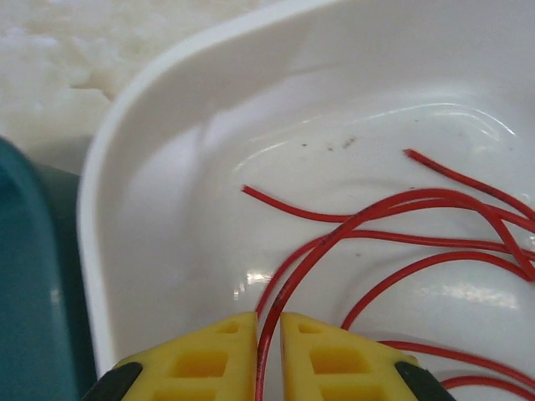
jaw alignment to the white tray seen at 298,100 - Right: 0in, up: 2in.
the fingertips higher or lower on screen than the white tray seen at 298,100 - Lower.
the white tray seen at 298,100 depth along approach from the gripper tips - 2in.
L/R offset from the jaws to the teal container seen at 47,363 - Left: 4in.
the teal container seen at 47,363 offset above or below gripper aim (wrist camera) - Down: 3in.
